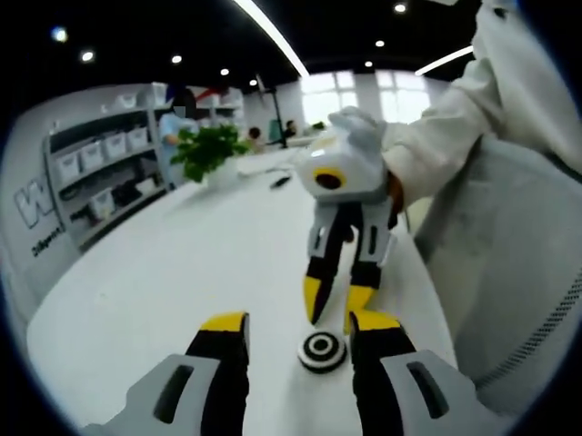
Work out whether the spot at pixel (301, 111) or the spot at pixel (198, 134) is the more distant one.
spot at pixel (301, 111)
Seen from the camera, which is farther off, the spot at pixel (243, 285) or the spot at pixel (317, 281)?
spot at pixel (243, 285)
Determine whether the spot at pixel (165, 107) is positioned at a distance of less than 4 m from the camera. Return a boolean.
true
